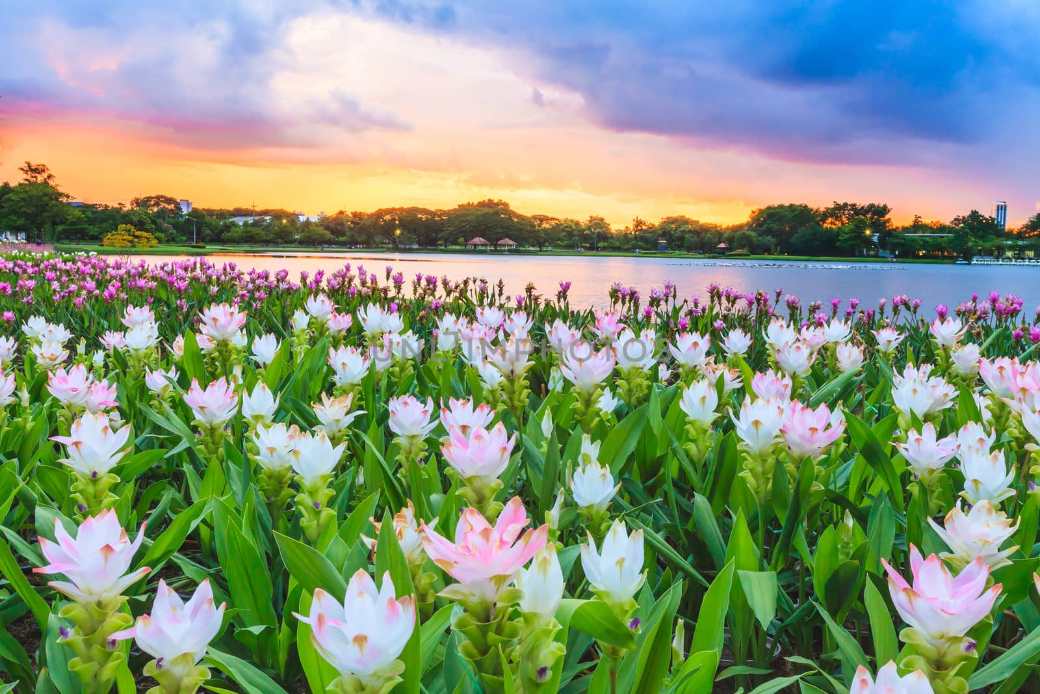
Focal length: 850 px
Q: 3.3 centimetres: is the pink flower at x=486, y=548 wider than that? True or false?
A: True.
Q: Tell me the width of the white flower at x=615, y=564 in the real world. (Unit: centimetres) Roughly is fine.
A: My estimate is 5 centimetres.
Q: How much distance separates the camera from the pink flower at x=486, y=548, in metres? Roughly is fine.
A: It's 0.57 metres away.
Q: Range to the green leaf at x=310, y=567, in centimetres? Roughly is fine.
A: The green leaf at x=310, y=567 sits about 70 centimetres away.
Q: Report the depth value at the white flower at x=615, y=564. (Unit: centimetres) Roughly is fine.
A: It's 65 centimetres away.
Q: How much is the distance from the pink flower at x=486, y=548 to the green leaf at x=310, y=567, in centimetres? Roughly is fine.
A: ~21 centimetres
